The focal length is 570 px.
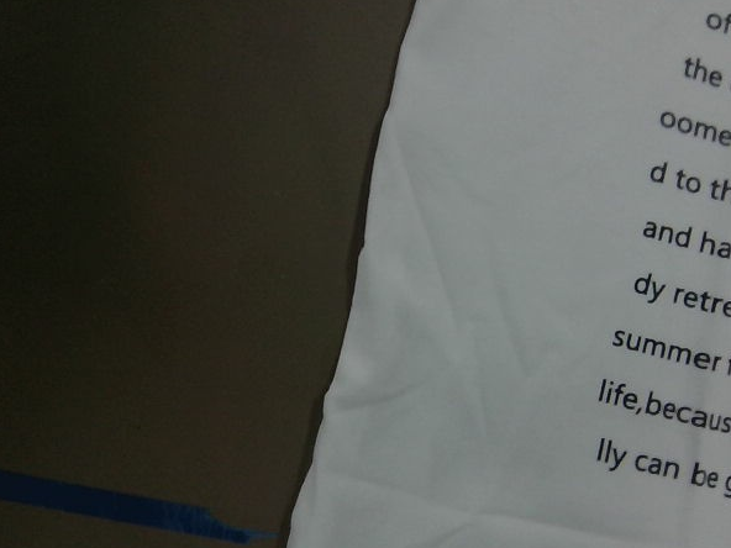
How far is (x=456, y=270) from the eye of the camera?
0.214 metres

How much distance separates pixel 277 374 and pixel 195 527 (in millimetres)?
61

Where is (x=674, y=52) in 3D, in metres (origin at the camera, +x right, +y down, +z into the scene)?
(0.122, -0.088, 0.225)

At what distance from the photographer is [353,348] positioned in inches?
8.21

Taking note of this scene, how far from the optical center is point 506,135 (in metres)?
0.217

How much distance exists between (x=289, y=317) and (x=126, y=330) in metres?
0.056

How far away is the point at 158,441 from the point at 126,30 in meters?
0.145

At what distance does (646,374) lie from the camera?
0.223 metres

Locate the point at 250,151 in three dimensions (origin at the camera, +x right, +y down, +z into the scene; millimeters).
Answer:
(-41, -44, 206)

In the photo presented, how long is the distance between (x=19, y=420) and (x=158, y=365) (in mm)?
50

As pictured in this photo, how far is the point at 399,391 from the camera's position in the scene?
210mm

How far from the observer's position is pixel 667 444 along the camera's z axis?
224mm

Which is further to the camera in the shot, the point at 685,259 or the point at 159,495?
the point at 685,259

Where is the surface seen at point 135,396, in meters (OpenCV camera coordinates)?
(-0.080, 0.043, 0.201)

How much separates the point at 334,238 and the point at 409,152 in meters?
0.042

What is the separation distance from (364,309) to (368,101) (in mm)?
76

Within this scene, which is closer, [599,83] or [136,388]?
[136,388]

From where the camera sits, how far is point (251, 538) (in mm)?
205

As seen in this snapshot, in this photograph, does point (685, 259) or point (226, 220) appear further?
point (685, 259)

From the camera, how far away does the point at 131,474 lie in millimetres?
201

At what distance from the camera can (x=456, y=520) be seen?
211 millimetres
